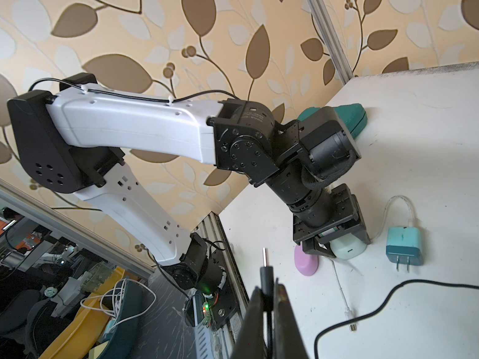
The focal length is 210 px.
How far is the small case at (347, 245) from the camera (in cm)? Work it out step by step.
True size ≈ 4.9 cm
Opposite edges: (333, 252), (361, 240)
Apparent size = √((361 - 333)² + (252 - 240)²) = 30 px
Distance from the camera = focal length · true size / apparent size = 210 · 4.9 / 30 = 34.3 cm
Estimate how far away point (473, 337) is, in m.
0.22
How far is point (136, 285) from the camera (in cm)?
66.2
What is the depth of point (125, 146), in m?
0.25
